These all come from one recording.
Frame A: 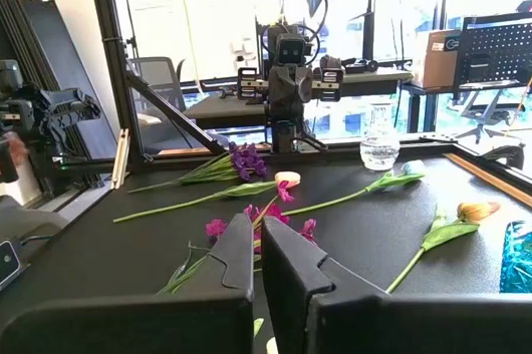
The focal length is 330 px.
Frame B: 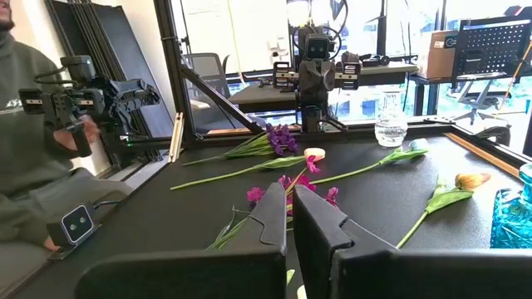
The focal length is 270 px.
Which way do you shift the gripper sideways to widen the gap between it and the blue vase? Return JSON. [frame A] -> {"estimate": "left"}
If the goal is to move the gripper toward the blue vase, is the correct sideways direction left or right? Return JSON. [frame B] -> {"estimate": "right"}
